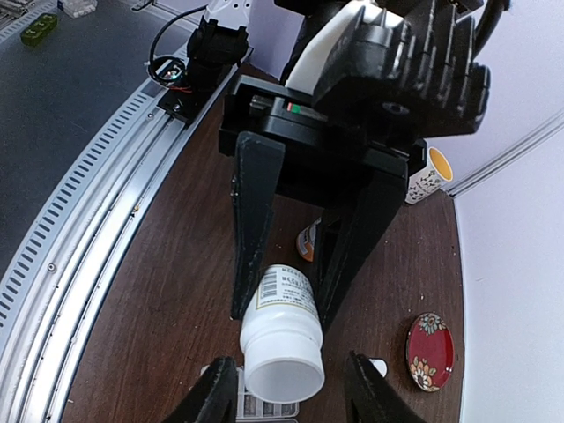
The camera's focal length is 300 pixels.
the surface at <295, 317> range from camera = 0.10 metres
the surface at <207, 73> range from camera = 0.46 metres
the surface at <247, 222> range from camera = 0.12 metres
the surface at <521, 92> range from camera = 0.54 metres
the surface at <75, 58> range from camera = 0.40 metres
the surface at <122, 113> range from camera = 0.41 metres
